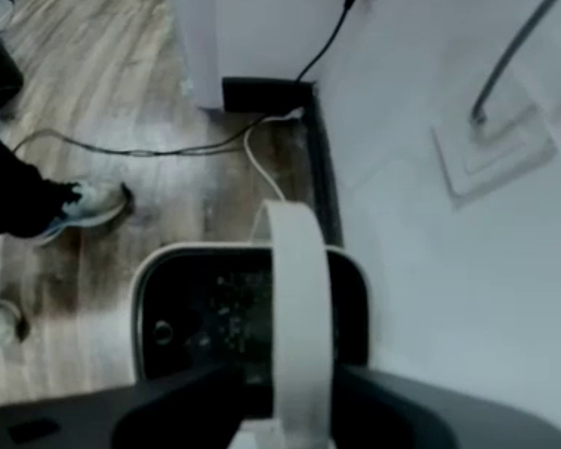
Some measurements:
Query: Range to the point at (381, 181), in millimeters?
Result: Roughly 259 millimeters from the viewpoint.
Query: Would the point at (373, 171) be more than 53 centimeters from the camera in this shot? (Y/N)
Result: N.
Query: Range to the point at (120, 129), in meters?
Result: Roughly 0.474 meters from the viewpoint.
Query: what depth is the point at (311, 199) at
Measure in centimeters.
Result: It's about 47.3 centimeters away.
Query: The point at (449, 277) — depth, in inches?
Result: Roughly 6.1 inches.
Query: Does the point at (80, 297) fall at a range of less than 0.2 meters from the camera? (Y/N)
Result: N.
